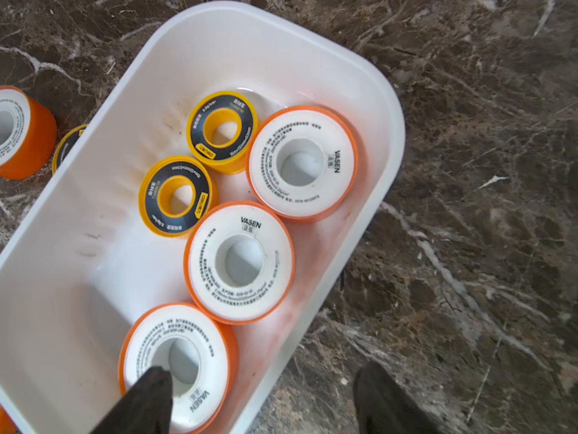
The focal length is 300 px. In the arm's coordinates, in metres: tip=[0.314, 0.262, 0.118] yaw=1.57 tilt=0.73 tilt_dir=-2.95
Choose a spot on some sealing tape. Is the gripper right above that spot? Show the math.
Sealing tape: pixel (249, 229)
Going straight down, the gripper lands at: (278, 354)
Error right in the image ≈ -0.023 m
Error up in the image ≈ 0.062 m
Image right, in the arm's axes = (cos(yaw), sin(yaw)) = (cos(1.57), sin(1.57)) = (0.001, 1.000)
Image up, in the arm's axes = (-sin(yaw), cos(yaw)) = (-1.000, 0.001)
Move = error right × image right + error up × image up = -0.023 × (0.001, 1.000) + 0.062 × (-1.000, 0.001) = (-0.062, -0.023) m
Goal = tip + move = (0.314, 0.262) + (-0.062, -0.023) = (0.252, 0.239) m
Distance to move = √((-0.062)² + (-0.023)²) = 0.066 m
Lined up (within 0.02 m)? 0.066 ≥ 0.02, so no
